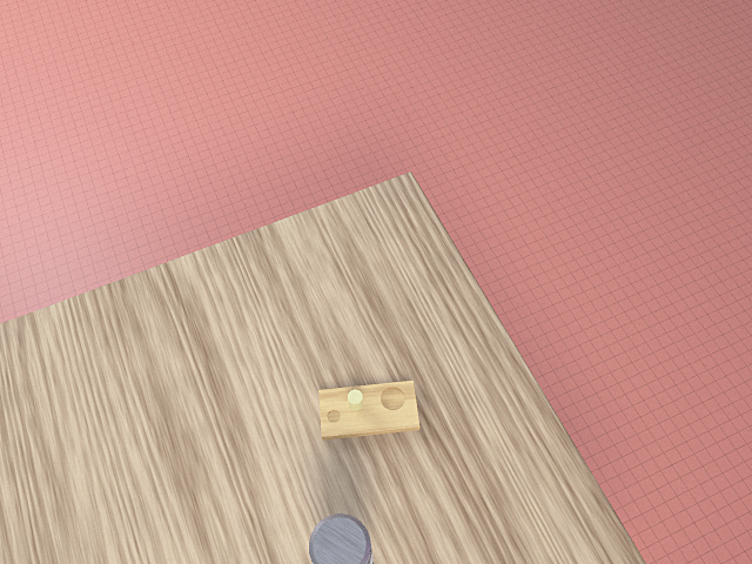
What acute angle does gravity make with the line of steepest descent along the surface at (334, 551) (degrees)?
90
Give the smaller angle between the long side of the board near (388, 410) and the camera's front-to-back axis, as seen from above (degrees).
86
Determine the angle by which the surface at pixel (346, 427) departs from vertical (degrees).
90
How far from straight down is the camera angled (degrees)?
29
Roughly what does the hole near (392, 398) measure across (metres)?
0.03
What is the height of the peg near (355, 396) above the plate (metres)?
0.02
